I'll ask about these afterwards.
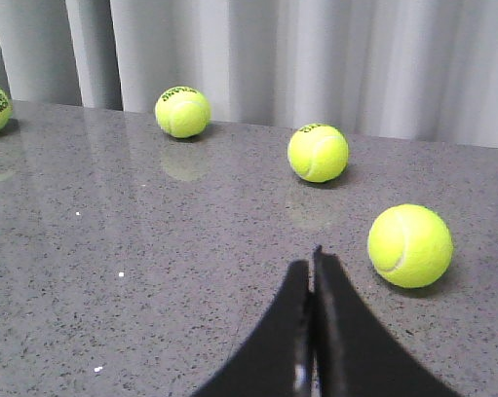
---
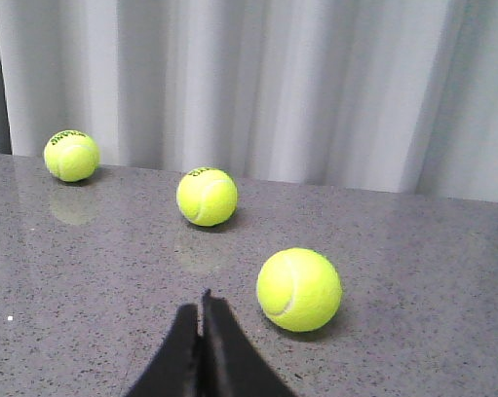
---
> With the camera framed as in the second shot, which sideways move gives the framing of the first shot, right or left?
left
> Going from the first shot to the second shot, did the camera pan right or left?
right
